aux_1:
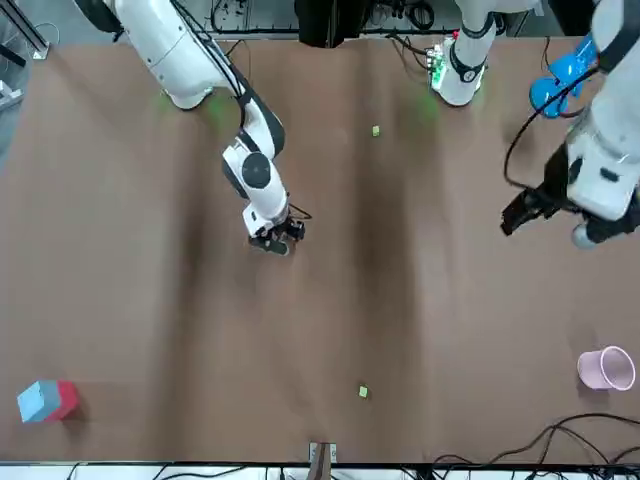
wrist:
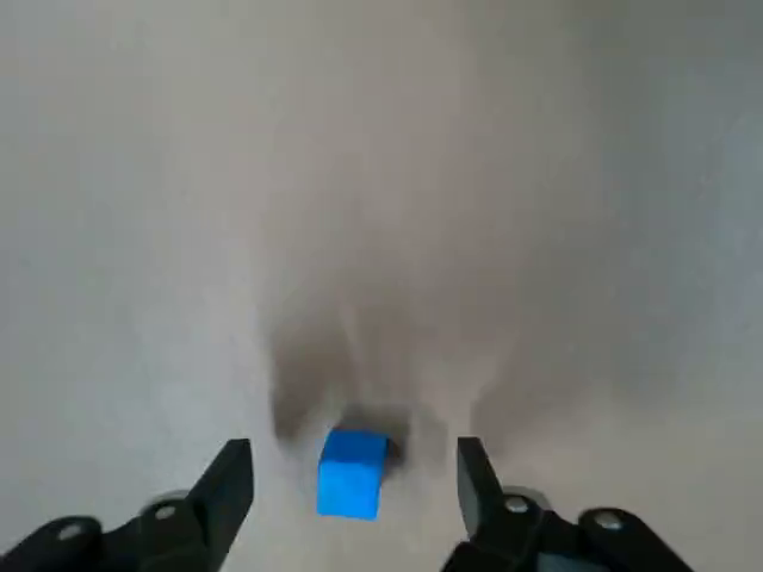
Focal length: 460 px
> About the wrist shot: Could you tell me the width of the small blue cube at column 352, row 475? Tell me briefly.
Roughly 20 mm.
